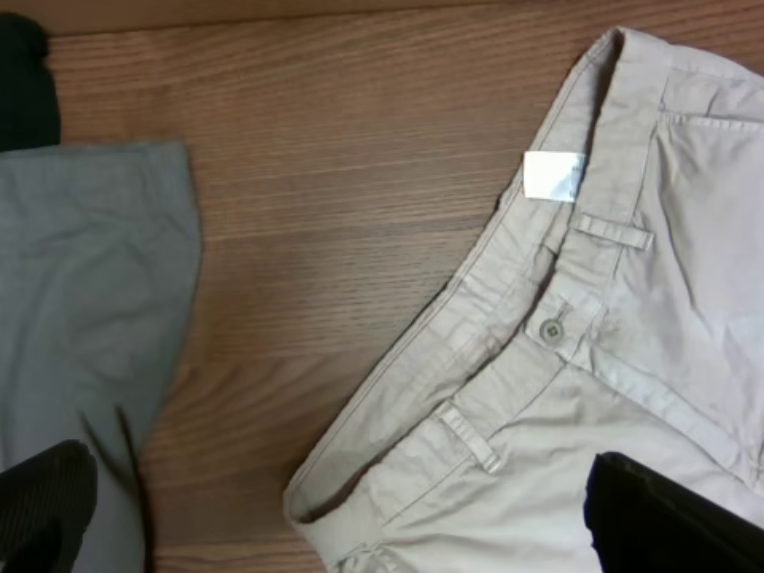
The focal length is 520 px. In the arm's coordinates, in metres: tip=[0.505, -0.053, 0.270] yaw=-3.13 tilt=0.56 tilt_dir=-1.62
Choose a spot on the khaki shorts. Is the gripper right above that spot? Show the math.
Khaki shorts: pixel (683, 272)
Where the gripper would land: (330, 375)
Error right in the image: about 0.237 m
Error up in the image: about 0.071 m
Image right, in the arm's axes = (cos(yaw), sin(yaw)) = (cos(-3.13), sin(-3.13)) = (-1.000, -0.012)
Image up, in the arm's axes = (-sin(yaw), cos(yaw)) = (0.012, -1.000)
Move = error right * image right + error up * image up = 0.237 * (-1.000, -0.012) + 0.071 * (0.012, -1.000) = (-0.236, -0.074) m
Goal = tip + move = (0.505, -0.053) + (-0.236, -0.074) = (0.269, -0.127) m
Distance to move = sqrt((-0.236)^2 + (-0.074)^2) = 0.247 m
Lined up (within 0.02 m)? 0.247 >= 0.02, so no
